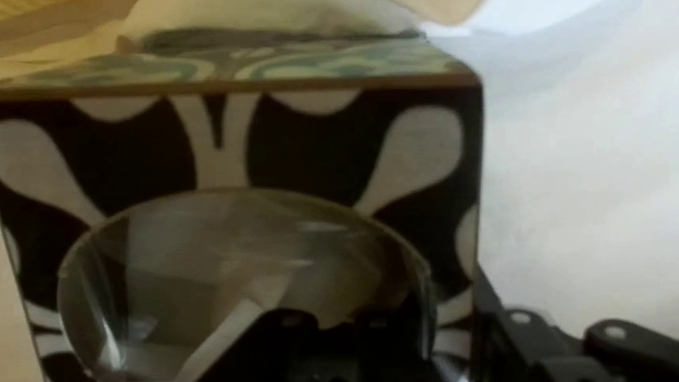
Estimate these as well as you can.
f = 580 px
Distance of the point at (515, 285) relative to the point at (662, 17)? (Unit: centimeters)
Approximately 14.0 cm
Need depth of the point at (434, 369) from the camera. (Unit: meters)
Approximately 0.101 m
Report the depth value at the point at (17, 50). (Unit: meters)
Approximately 0.294 m
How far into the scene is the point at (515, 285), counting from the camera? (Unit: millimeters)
Approximately 299 mm
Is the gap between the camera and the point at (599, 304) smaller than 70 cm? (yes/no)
Yes
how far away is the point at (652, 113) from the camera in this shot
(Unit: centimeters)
Approximately 26.3 cm
